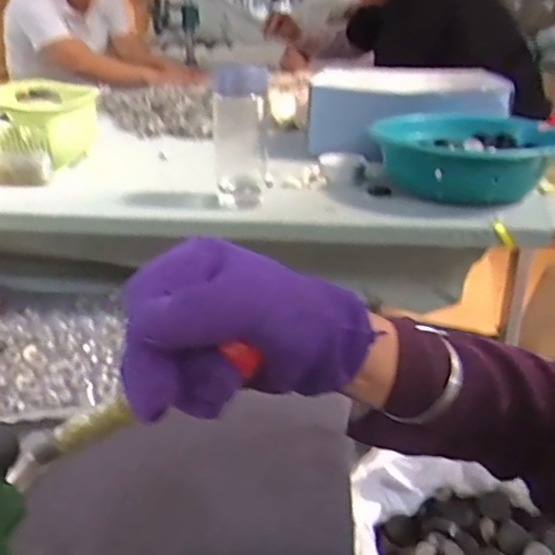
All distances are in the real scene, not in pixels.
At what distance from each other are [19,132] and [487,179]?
662 millimetres

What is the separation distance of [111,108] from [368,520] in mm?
1096

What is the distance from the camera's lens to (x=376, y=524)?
722mm

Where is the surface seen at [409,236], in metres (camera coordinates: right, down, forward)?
(0.159, -0.050, 0.737)

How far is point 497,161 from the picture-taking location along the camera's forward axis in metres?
0.732

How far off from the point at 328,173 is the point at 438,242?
212 mm

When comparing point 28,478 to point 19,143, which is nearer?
point 28,478

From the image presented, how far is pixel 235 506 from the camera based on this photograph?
0.585m

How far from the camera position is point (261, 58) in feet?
8.327

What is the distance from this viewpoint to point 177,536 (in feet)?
1.832

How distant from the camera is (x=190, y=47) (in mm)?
2265

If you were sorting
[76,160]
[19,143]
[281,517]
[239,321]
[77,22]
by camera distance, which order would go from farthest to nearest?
[77,22] > [76,160] > [19,143] > [281,517] > [239,321]

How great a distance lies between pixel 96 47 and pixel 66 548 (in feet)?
6.088

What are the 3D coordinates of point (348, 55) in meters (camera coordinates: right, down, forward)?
(0.217, -0.681, 1.869)

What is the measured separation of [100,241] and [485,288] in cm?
63.2

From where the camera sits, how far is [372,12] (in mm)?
1786

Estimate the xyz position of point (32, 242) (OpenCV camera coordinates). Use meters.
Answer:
(-0.349, -0.050, 0.873)

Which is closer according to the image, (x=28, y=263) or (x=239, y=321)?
(x=239, y=321)

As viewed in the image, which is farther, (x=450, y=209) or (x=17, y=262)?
(x=17, y=262)

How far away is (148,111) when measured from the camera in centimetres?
128.0

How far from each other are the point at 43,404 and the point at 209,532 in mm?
252

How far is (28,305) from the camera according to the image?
86.4 cm

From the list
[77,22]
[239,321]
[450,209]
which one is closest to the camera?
[239,321]
